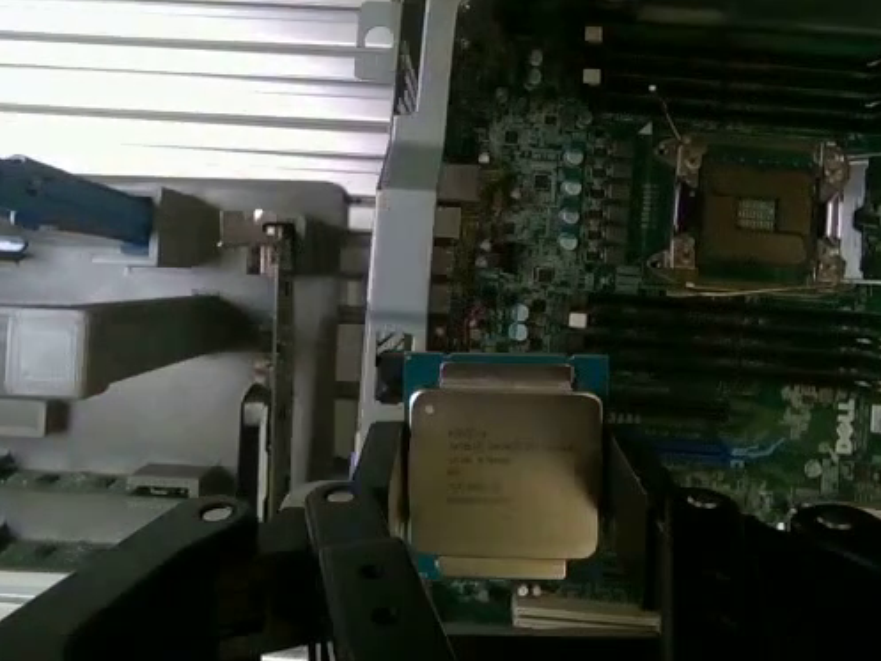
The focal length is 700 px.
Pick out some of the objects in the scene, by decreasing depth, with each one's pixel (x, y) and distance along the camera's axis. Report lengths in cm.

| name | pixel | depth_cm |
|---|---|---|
| metal CPU socket | [748, 213] | 34.3 |
| metal CPU socket | [509, 474] | 14.2 |

